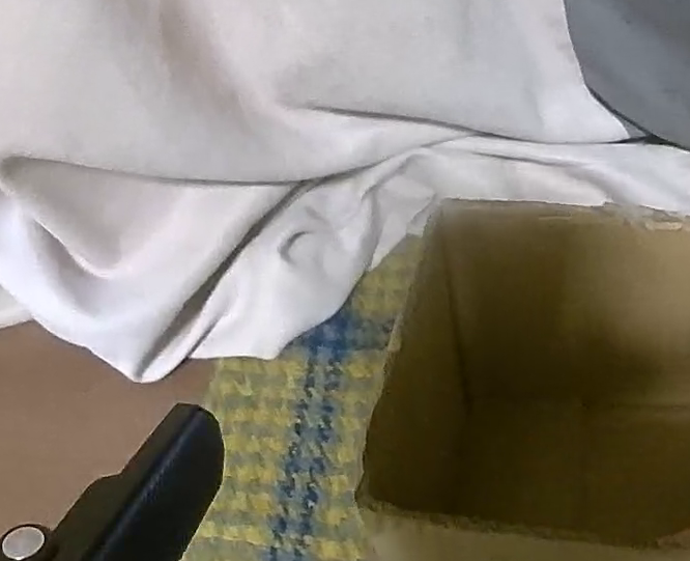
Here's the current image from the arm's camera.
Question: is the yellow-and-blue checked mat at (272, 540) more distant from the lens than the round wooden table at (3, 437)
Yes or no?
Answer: no

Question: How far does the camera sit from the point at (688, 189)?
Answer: around 42.2 cm

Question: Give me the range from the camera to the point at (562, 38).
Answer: around 39.9 cm

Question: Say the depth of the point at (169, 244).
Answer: around 41.2 cm

